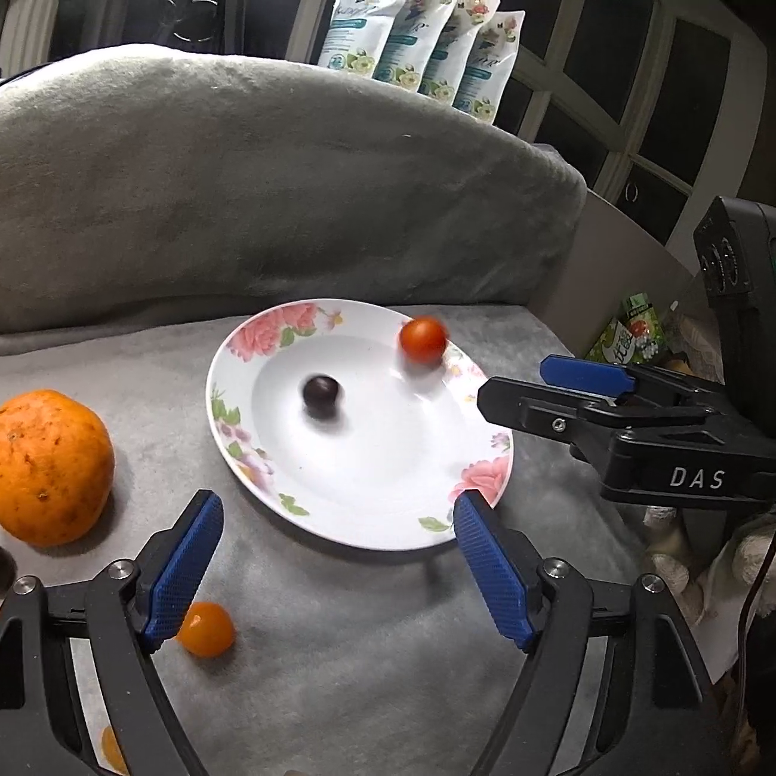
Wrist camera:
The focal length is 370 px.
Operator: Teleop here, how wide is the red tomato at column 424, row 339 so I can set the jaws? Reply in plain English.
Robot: The red tomato at column 424, row 339 is roughly 3.3 cm across.
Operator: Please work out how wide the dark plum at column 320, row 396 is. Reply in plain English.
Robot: Side to side, the width of the dark plum at column 320, row 396 is about 2.1 cm.
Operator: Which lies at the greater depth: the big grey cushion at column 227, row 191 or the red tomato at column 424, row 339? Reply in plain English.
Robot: Comparing how far the big grey cushion at column 227, row 191 and the red tomato at column 424, row 339 are from the camera, the farther is the red tomato.
